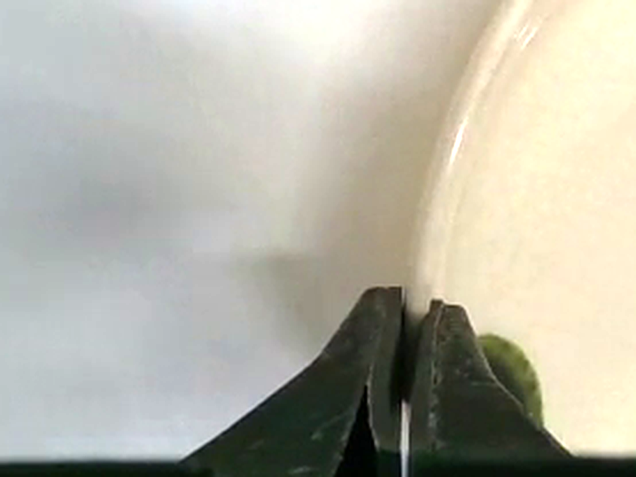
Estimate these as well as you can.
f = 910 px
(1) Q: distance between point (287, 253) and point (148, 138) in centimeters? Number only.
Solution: 3.6
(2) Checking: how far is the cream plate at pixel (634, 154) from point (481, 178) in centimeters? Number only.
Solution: 4.7
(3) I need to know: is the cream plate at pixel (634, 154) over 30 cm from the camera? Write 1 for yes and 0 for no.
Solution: 0
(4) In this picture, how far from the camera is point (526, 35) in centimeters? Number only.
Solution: 16.4
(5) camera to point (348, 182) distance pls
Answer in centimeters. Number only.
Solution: 18.3
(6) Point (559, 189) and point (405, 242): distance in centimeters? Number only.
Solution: 3.4
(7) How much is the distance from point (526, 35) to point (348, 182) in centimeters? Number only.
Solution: 4.6
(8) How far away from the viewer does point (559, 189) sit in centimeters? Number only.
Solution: 18.5
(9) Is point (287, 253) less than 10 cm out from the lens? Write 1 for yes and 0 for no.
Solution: 0
